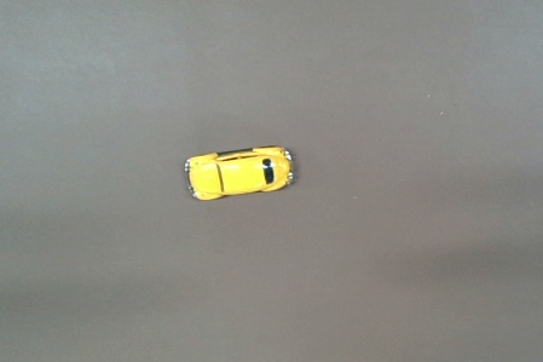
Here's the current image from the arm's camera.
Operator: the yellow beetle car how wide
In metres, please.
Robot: 0.044 m.
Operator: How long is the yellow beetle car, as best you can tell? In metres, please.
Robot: 0.110 m.
